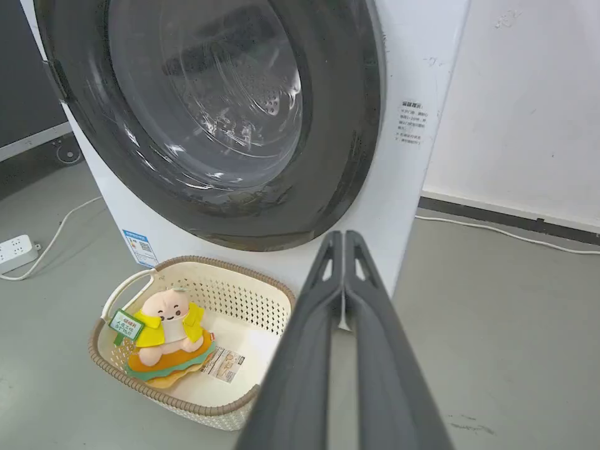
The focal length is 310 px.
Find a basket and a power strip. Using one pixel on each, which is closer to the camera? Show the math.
Basket: pixel (244, 299), depth ≈ 61.9 cm
Power strip: pixel (8, 255), depth ≈ 75.7 cm
Comparison: 61.9 < 75.7
Closer to the camera: basket
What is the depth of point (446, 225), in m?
0.959
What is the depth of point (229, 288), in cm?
61.6
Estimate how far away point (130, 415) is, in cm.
51.5
